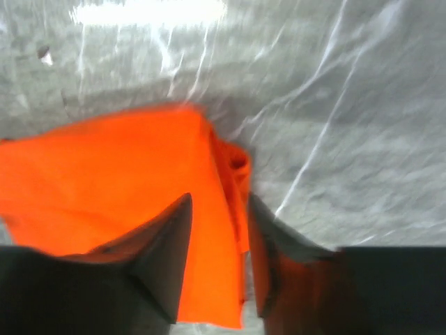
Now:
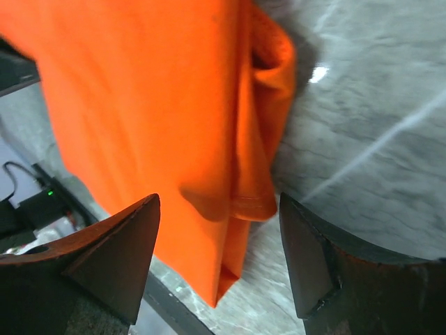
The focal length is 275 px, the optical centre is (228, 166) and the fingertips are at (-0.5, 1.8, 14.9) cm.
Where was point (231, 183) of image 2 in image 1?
[236, 232]
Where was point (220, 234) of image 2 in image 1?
[234, 265]
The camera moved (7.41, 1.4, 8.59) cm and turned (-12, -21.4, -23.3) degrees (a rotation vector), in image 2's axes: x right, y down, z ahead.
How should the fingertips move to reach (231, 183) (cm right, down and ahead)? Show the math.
In image 1: (236, 232)
Lens distortion: small
Without the rotation = (236, 232) rotated by (12, 21.4, 23.3) degrees = (323, 196)
Parallax in x = 323 - 231 = 92 px
Pixels from centre = 323 - 228 = 95 px
Depth = (focal length × move right - pixels from centre × move ahead) / parallax = (275 × 7.41 - 95 × 8.59) / 92 = (2037.75 - 816.05) / 92 = 1221.7 / 92 = 13.3 cm
Right of the camera = (x - centre x) × depth / focal length = (231 - 228) × 13.3 / 275 = 0.1 cm
Down from the camera = (y - centre y) × depth / focal length = (183 - 166) × 13.3 / 275 = 0.8 cm
Offset = (right, down, depth) - fingertips = (0.1, 0.8, 13.3) - (-0.5, 1.8, 14.9) = (0.6, -1.0, -1.6) cm
Between the fingers? no
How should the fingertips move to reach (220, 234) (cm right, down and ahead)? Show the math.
In image 1: (234, 265)
Lens distortion: small
Without the rotation = (234, 265) rotated by (12, 21.4, 23.3) degrees = (307, 223)
Parallax in x = 307 - 220 = 87 px
Pixels from centre = 307 - 228 = 79 px
Depth = (focal length × move right - pixels from centre × move ahead) / parallax = (275 × 7.41 - 79 × 8.59) / 87 = (2037.75 - 678.61) / 87 = 1359.14 / 87 = 15.6 cm
Right of the camera = (x - centre x) × depth / focal length = (220 - 228) × 15.6 / 275 = -0.5 cm
Down from the camera = (y - centre y) × depth / focal length = (234 - 166) × 15.6 / 275 = 3.9 cm
Offset = (right, down, depth) - fingertips = (-0.5, 3.9, 15.6) - (-0.5, 1.8, 14.9) = (0.0, 2.1, 0.7) cm
Between the fingers? no
